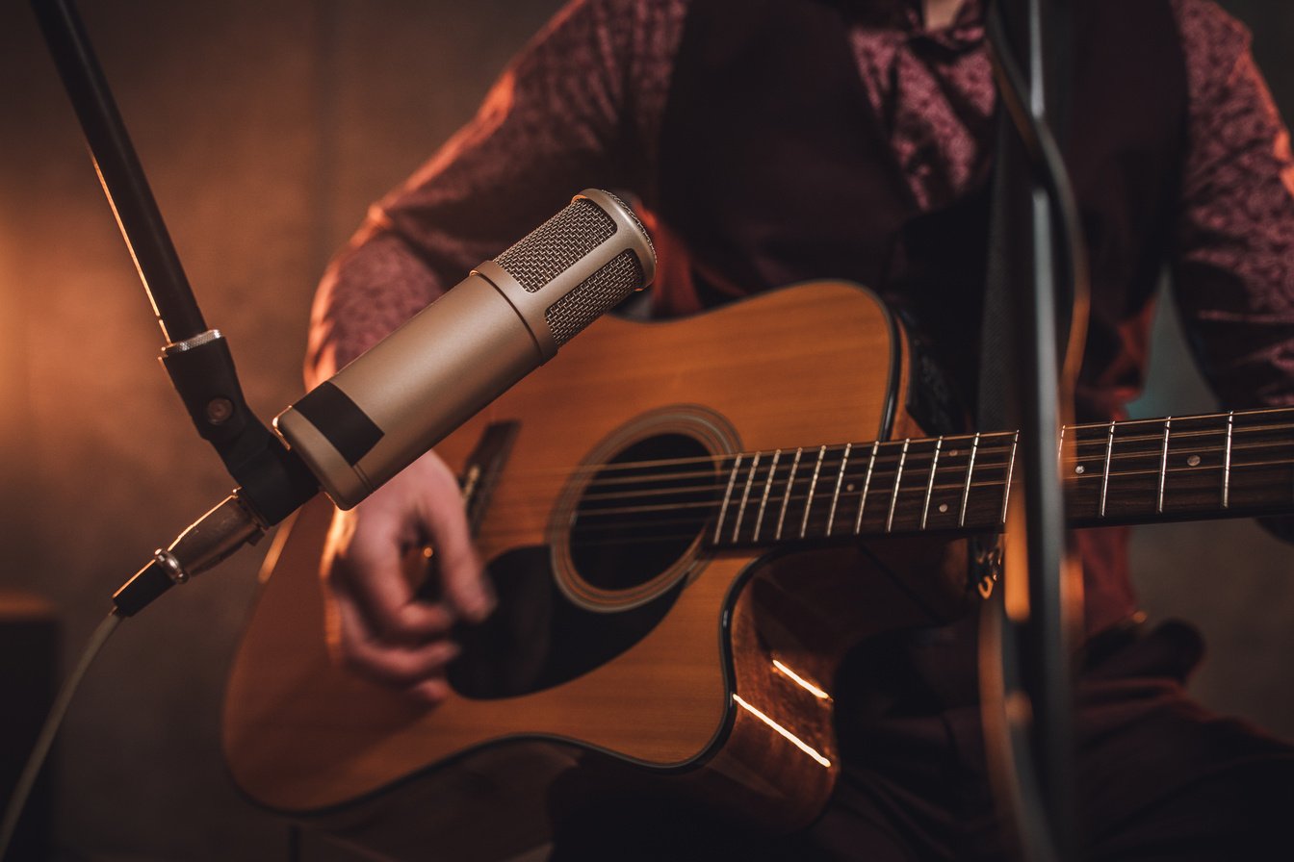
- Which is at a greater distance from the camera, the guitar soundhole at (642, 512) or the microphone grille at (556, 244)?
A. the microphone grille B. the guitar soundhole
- B
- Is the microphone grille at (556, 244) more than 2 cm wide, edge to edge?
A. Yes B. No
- A
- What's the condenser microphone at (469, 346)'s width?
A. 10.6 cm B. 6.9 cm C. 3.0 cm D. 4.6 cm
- D
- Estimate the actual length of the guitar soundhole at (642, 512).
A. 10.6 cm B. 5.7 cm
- A
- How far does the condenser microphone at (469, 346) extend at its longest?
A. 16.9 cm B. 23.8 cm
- A
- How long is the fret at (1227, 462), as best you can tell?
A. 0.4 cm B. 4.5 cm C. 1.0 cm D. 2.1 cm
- B
